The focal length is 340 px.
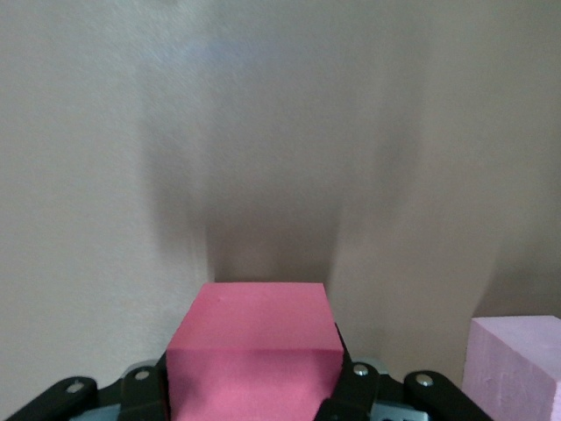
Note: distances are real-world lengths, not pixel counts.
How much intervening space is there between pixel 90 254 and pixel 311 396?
0.133m

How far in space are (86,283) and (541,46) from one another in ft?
0.927

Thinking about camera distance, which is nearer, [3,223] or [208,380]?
[208,380]

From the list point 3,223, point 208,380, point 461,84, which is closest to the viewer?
point 208,380

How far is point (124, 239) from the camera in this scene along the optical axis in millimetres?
177

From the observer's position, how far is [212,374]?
11.0 centimetres

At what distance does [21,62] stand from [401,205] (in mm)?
205

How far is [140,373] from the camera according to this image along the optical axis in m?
0.112

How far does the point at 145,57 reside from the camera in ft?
0.534

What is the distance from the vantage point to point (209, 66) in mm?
168

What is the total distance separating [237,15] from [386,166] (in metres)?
0.110

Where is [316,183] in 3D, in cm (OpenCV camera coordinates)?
(1.9, -1.5, 18.6)

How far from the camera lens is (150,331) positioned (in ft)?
0.617

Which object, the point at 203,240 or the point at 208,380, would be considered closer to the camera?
the point at 208,380

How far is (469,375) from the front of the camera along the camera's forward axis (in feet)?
0.717

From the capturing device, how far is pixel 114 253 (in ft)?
0.583

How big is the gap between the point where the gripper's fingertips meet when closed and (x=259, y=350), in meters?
0.056

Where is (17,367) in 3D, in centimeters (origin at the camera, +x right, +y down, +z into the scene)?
(-14.3, 8.3, 18.1)

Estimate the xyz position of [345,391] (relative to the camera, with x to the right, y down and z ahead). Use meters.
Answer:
(0.019, 0.053, 0.100)

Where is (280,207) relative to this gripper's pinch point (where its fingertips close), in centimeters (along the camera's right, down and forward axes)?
(1.0, -6.2, 2.2)

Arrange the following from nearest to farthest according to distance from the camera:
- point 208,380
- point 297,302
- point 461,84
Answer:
1. point 208,380
2. point 297,302
3. point 461,84

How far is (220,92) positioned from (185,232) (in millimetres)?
75

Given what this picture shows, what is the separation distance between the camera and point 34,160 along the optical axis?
16.4 cm

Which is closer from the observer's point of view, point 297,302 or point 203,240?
point 297,302

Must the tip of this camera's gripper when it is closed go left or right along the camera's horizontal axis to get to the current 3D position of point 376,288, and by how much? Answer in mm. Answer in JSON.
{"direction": "right", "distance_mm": 67}

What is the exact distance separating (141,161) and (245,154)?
53mm

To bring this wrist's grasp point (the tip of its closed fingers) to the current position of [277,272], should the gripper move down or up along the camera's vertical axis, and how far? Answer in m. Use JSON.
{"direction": "up", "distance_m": 0.025}
